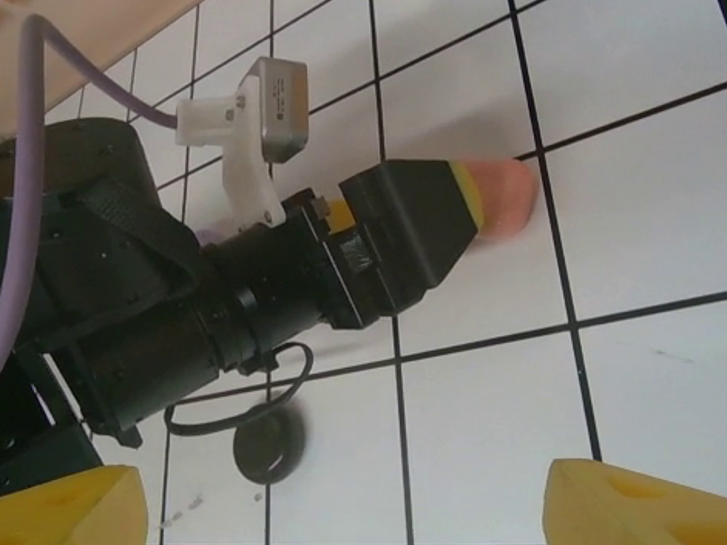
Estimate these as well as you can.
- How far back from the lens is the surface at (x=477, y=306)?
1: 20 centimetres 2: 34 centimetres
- 2
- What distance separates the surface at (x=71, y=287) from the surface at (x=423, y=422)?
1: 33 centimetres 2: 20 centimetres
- 2
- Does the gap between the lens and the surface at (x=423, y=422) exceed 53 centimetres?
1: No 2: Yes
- 1
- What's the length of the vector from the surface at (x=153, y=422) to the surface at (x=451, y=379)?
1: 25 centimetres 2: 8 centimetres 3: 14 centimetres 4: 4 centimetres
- 1
